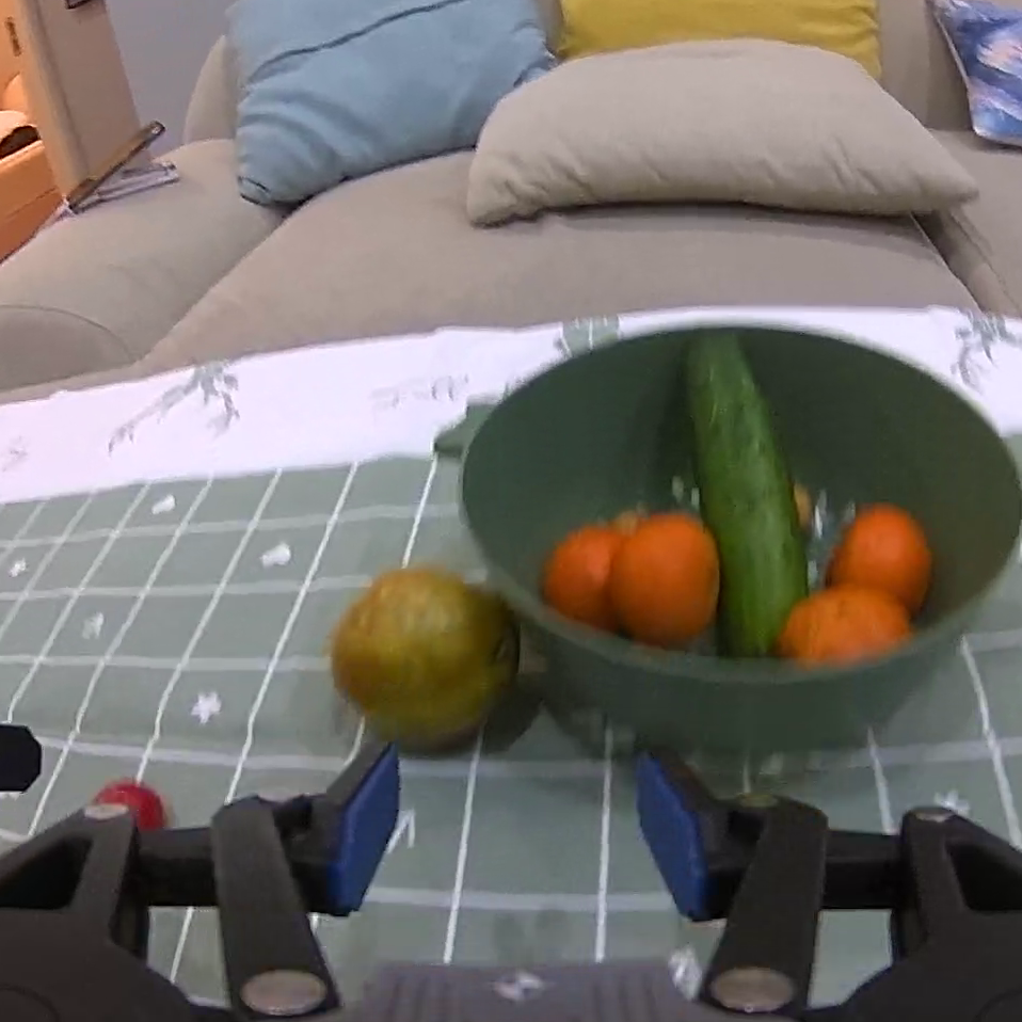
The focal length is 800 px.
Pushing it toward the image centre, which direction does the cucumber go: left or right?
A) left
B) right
A

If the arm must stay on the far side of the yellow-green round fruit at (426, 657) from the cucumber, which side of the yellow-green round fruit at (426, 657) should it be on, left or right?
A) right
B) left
B

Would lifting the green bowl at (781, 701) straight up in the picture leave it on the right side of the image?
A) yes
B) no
A

